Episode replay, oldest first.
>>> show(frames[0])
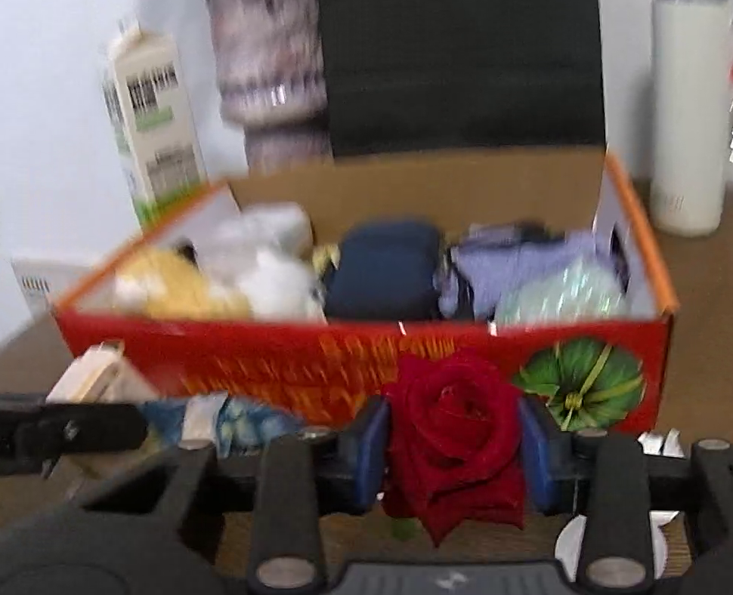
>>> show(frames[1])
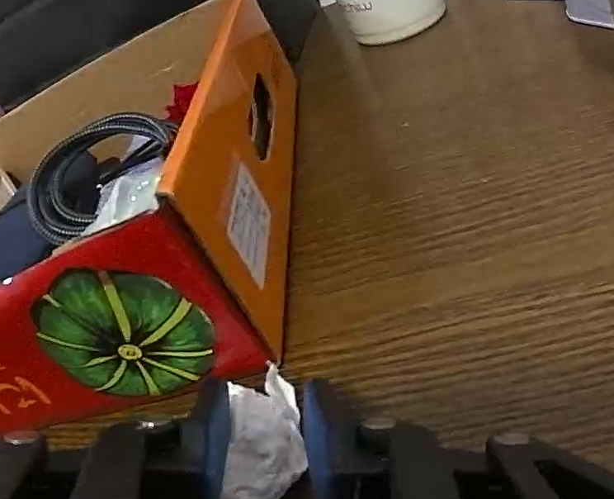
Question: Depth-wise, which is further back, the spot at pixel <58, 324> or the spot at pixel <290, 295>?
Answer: The spot at pixel <290, 295> is further away.

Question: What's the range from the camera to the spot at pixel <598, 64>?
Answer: The camera is 24.3 cm from the spot at pixel <598, 64>.

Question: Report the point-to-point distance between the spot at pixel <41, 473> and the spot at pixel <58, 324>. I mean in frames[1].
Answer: Looks like 10.0 cm.

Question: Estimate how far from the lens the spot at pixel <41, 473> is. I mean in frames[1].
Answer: Close to 8.1 cm.

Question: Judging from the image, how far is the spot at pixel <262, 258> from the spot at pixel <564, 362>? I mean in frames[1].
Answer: Approximately 10.2 cm.

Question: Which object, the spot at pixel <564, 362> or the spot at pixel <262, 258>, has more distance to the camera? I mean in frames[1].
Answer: The spot at pixel <262, 258> is more distant.

